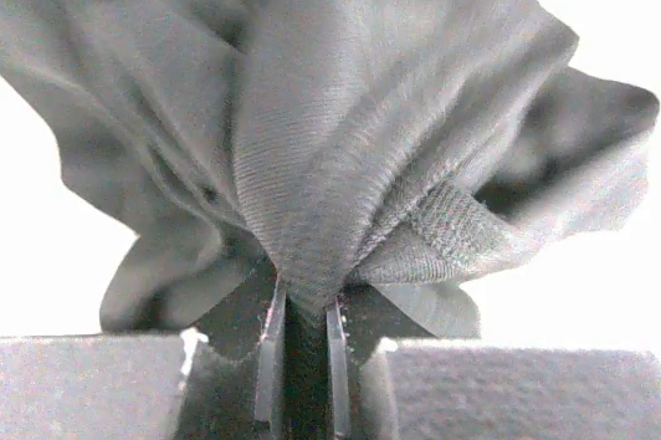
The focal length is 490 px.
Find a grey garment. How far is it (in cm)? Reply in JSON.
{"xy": [257, 90], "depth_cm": 13.3}
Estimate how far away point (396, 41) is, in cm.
14.0
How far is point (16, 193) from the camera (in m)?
0.20
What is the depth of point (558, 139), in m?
0.17
